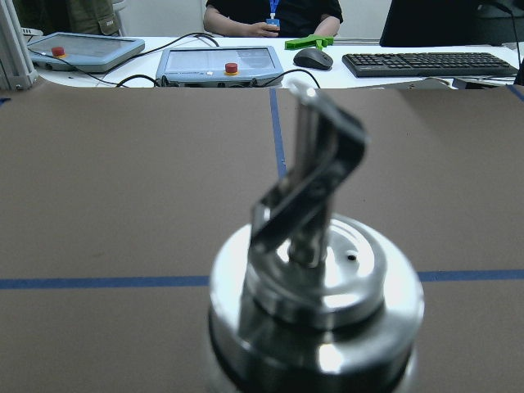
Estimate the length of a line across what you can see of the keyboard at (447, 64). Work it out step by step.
True size ~ 44.3 cm
Edge pixels: (345, 64), (508, 64)
Size in pixels = 508 - 345 = 163 px
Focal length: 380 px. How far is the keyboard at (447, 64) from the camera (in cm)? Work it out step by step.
Distance from the camera = focal length * true size / size in pixels = 380 * 44.3 / 163 = 103.3 cm
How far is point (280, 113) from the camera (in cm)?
54.8
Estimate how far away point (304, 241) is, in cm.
15.9
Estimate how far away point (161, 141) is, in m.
0.476
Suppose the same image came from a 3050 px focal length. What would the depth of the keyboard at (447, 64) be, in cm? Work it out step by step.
Distance from the camera = focal length * true size / size in pixels = 3050 * 44.3 / 163 = 828.9 cm
